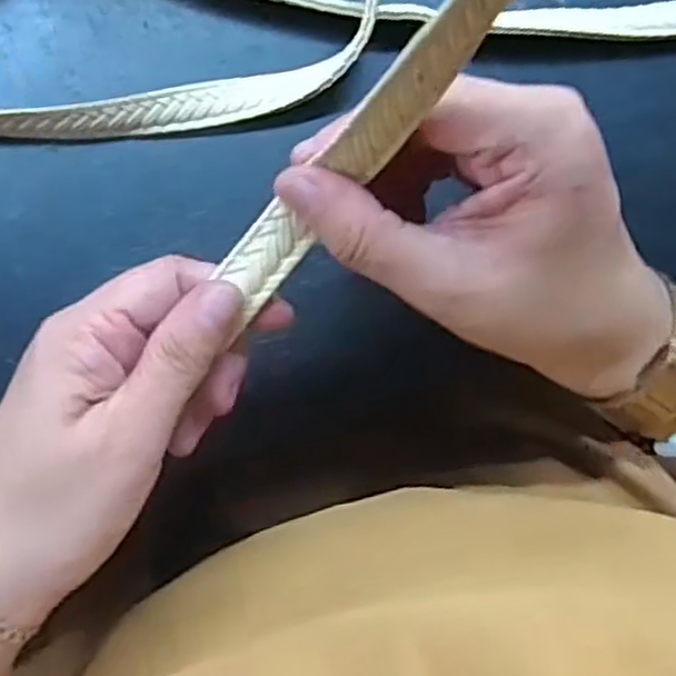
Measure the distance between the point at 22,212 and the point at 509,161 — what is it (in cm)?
19.4

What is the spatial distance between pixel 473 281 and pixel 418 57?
0.230 feet

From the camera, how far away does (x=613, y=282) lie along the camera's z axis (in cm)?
24.2

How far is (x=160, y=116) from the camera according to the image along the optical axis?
30.4cm

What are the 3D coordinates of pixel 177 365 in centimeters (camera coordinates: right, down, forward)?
(-5.0, 0.6, 23.8)

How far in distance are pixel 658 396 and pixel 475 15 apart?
0.137m

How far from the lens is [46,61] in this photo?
0.304 m

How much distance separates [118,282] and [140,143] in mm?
93

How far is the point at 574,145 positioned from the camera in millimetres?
218

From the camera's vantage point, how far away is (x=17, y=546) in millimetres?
225

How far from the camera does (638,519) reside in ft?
0.873

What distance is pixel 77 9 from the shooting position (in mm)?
306

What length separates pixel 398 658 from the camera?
213 mm

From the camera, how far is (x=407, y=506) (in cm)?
30.1

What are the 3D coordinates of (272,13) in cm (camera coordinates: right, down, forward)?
(-2.8, -14.1, 31.6)

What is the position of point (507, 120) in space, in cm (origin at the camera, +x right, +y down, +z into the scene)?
(4.6, -6.2, 21.7)
